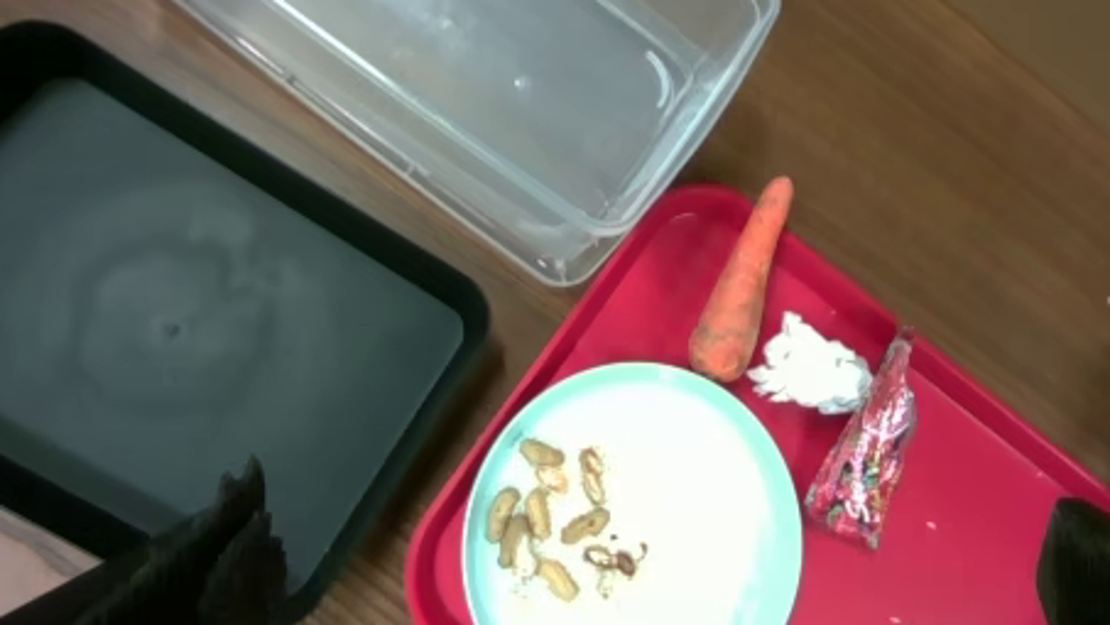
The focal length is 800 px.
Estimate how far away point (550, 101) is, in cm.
49.0
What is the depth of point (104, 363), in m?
0.38
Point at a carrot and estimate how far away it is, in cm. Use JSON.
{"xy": [721, 346], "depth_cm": 45.0}
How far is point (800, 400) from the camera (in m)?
0.46
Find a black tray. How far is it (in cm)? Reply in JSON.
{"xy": [155, 319], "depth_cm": 39.0}
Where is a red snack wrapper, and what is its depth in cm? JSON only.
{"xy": [863, 466], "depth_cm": 48.3}
